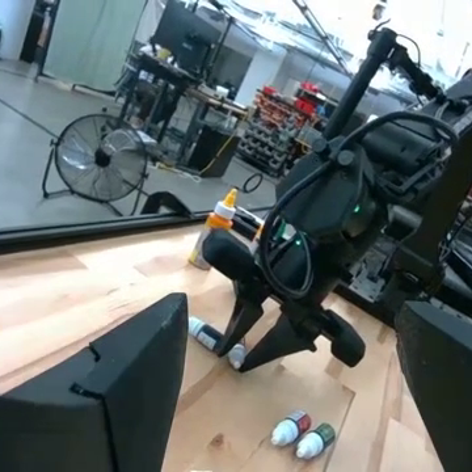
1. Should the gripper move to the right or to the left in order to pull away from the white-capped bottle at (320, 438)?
Left.
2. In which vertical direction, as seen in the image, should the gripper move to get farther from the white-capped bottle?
Up.
